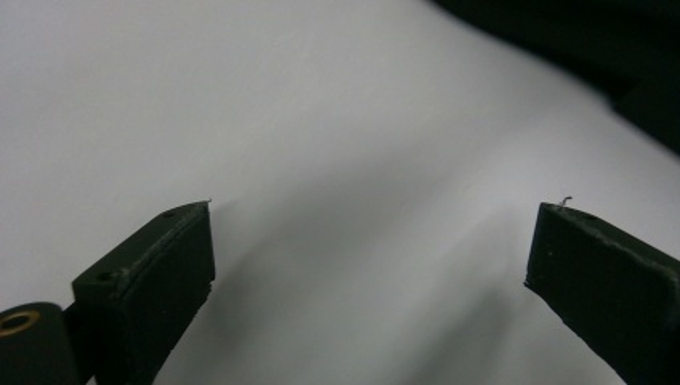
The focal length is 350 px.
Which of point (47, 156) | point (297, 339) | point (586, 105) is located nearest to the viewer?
point (297, 339)

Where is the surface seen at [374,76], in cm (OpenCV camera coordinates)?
(1.6, -5.0, 14.9)

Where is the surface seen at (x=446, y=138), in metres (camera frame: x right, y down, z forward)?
(0.043, -0.021, 0.136)

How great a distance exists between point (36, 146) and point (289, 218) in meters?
0.098

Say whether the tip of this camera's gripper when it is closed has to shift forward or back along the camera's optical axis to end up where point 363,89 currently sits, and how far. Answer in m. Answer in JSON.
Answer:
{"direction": "forward", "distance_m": 0.033}

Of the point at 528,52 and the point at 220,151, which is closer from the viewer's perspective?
the point at 220,151

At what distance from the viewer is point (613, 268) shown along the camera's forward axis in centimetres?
6.8

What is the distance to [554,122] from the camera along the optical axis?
0.142 meters

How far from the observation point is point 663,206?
5.00 inches

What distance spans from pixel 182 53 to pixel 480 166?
133mm

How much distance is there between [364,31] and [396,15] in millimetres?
20

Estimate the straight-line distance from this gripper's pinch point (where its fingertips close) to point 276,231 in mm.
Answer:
32

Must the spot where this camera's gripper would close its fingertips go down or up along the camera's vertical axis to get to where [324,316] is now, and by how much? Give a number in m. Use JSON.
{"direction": "down", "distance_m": 0.031}

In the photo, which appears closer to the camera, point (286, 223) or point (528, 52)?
point (286, 223)

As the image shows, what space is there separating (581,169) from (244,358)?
0.450 feet

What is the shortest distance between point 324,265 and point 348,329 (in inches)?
0.82

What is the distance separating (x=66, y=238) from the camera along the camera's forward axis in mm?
112

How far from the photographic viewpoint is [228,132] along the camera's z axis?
0.133 metres

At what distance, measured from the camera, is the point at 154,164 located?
126 millimetres

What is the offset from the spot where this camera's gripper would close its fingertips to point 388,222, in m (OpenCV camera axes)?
(0.007, 0.004, 0.007)

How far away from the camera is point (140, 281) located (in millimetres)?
61

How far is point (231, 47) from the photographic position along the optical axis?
0.153 meters

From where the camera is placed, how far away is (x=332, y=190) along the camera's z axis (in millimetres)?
124

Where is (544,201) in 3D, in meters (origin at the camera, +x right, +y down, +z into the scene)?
(0.075, 0.004, 0.126)

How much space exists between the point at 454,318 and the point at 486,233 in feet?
0.104

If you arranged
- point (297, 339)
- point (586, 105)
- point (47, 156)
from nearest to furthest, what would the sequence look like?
1. point (297, 339)
2. point (47, 156)
3. point (586, 105)

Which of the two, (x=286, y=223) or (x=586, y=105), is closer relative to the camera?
(x=286, y=223)
